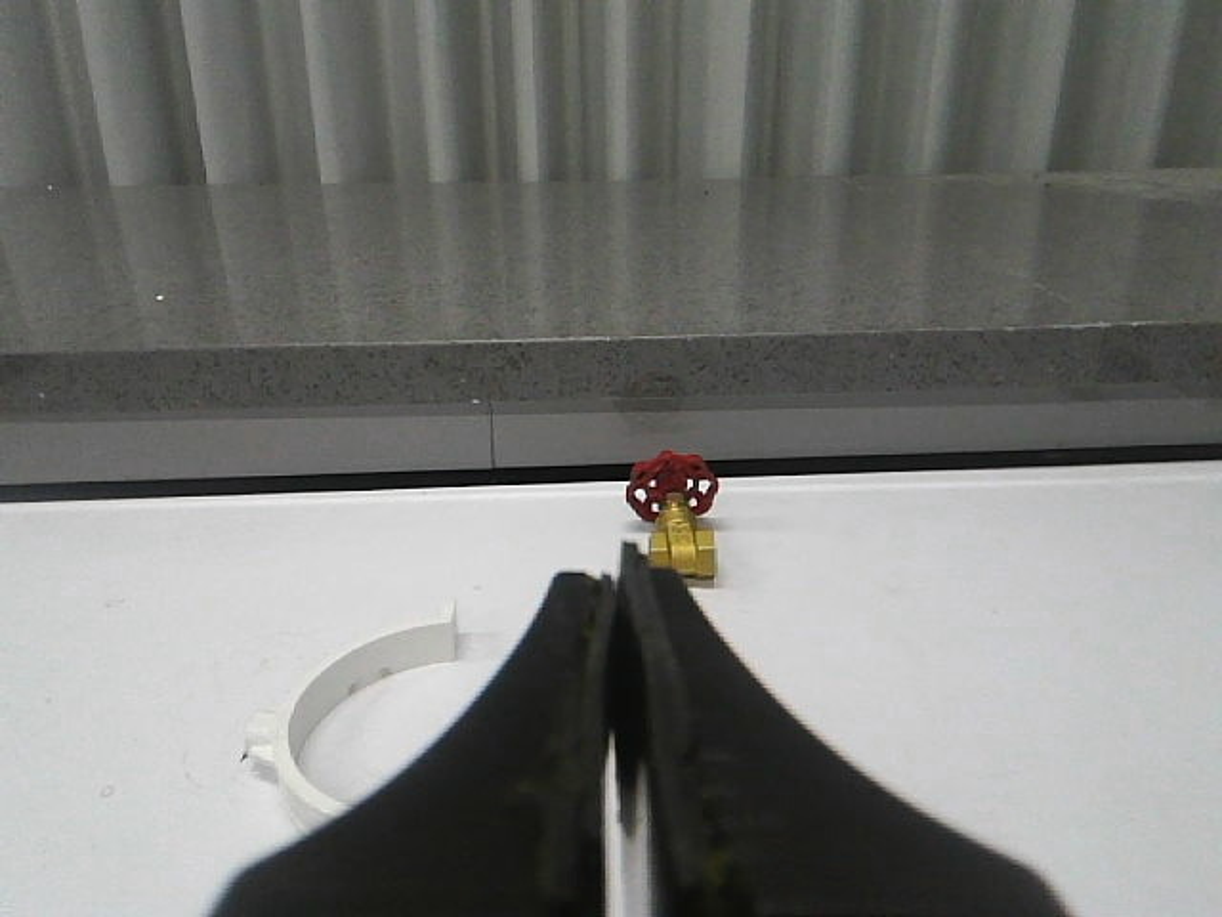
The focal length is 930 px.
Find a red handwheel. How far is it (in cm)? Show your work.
Pixel: (673, 472)
Edges: (627, 490), (714, 479)
Apparent span = √((714 − 627)² + (490 − 479)²) = 88 px
Physical span ≈ 4.9 cm
Depth = focal length × physical span / apparent span = 930 × 4.9 / 88 = 51.8 cm
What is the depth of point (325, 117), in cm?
104.4
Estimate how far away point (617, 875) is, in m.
0.211
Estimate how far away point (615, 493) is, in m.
0.579
